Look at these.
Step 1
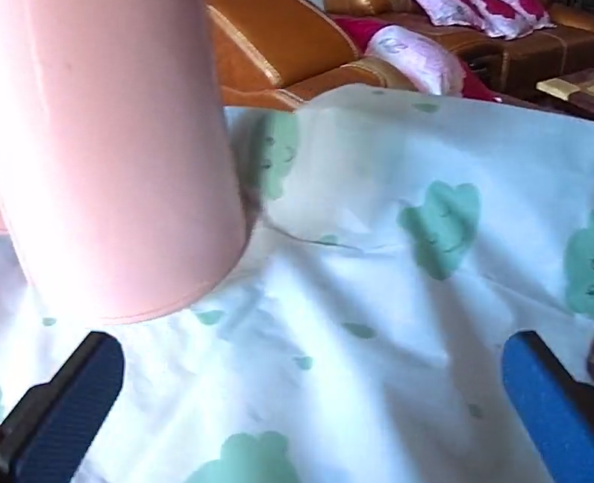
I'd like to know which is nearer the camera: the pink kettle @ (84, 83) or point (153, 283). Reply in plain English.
The pink kettle @ (84, 83) is closest.

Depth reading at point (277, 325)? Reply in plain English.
It's about 21.4 cm away.

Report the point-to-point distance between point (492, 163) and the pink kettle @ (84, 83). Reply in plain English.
Approximately 20.8 cm.

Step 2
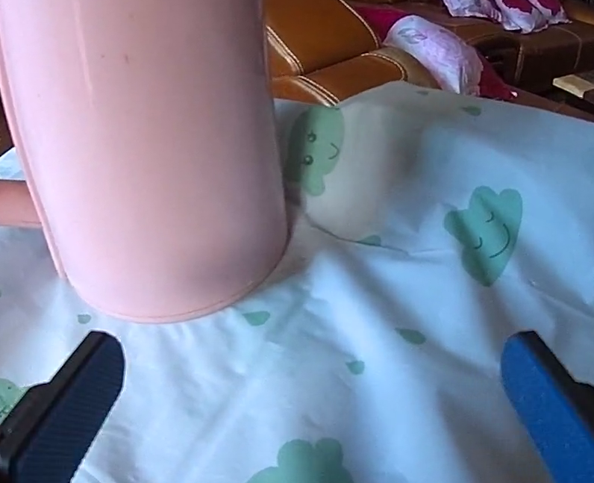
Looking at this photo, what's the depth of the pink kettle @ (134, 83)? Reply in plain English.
That's 15.5 cm.

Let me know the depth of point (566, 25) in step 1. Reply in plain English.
Looks like 257.3 cm.

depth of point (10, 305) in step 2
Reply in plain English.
Roughly 21.5 cm from the viewpoint.

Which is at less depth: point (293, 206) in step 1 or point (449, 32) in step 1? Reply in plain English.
It looks like point (293, 206) in step 1 is nearer.

